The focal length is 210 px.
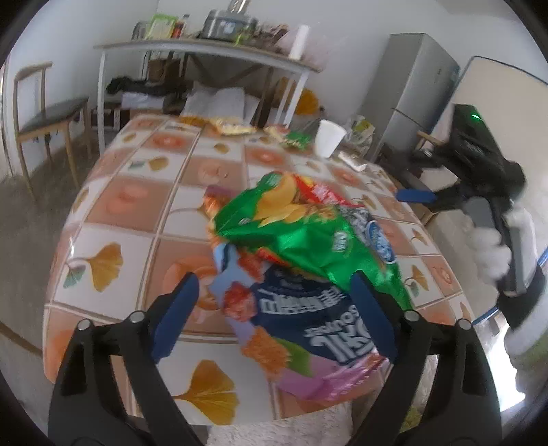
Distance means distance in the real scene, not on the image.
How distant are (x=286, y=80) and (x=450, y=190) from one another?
1725 mm

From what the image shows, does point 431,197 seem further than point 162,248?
Yes

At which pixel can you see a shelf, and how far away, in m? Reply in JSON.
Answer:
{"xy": [206, 51], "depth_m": 0.682}

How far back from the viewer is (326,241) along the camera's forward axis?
176mm

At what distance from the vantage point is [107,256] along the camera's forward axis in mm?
145

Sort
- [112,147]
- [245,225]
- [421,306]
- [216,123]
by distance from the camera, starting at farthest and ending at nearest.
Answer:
[216,123] > [112,147] > [421,306] > [245,225]

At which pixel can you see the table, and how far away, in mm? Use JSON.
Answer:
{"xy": [144, 192], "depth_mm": 226}

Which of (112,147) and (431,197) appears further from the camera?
(112,147)

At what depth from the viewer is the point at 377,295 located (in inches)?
3.28

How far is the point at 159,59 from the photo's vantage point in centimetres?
114.5

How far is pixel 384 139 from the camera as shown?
1.640 meters

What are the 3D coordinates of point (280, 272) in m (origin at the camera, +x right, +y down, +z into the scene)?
(0.004, 0.045, 0.171)

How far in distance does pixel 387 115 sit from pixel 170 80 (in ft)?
6.449

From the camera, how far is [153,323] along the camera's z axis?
0.064 metres

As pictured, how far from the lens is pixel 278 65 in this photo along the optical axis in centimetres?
74.8

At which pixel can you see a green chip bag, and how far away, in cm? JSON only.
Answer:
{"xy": [301, 237], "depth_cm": 16.8}

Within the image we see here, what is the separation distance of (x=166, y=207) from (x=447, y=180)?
180.7 cm

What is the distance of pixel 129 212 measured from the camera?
19.4 cm

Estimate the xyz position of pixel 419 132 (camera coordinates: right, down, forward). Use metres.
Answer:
(0.912, -0.543, 1.016)

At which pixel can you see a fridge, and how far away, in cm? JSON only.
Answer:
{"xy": [414, 93], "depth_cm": 131.4}

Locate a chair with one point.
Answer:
(41, 113)

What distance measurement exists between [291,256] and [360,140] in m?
1.896
